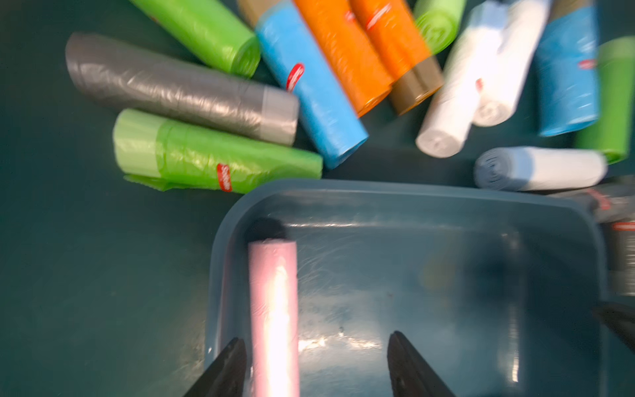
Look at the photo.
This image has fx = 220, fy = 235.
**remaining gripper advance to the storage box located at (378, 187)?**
Approx. 87 mm.

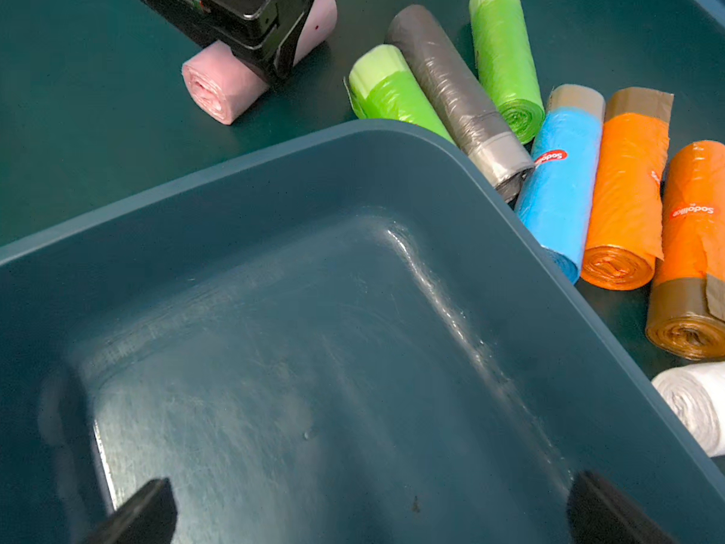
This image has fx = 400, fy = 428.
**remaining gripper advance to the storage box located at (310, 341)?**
Approx. 127 mm.

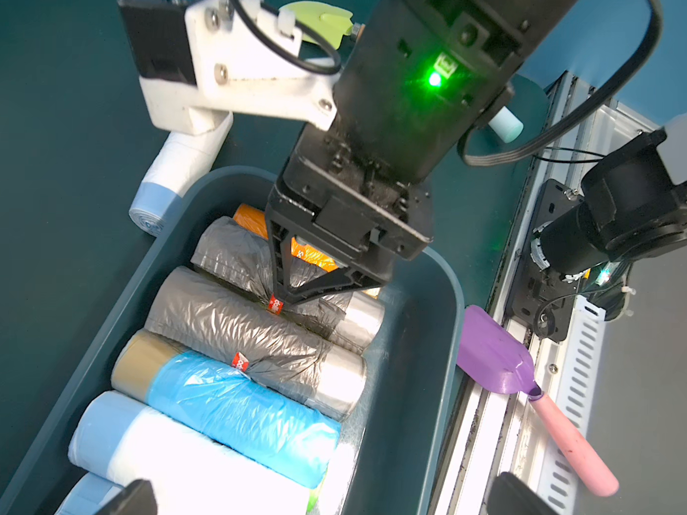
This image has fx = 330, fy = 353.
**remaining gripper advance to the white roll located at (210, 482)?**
Approx. 70 mm.

